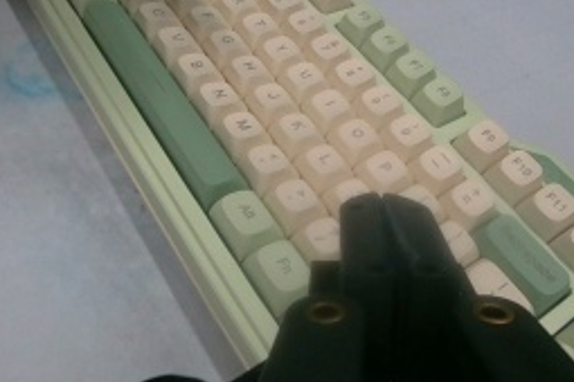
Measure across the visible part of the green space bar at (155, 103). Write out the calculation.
Actual size ≈ 1.6 cm
Endpoints: (142, 112), (178, 89)
Apparent size = √((178 − 142)² + (112 − 89)²) = 43 px
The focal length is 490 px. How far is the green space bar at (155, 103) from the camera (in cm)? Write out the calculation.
Depth = focal length × actual size ÷ apparent size = 490 × 1.6 ÷ 43 = 18.2 cm
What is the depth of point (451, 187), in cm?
18.8
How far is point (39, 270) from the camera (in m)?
0.167
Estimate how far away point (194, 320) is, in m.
0.169
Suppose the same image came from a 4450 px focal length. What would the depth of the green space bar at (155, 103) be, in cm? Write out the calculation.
Depth = focal length × actual size ÷ apparent size = 4450 × 1.6 ÷ 43 = 165.6 cm
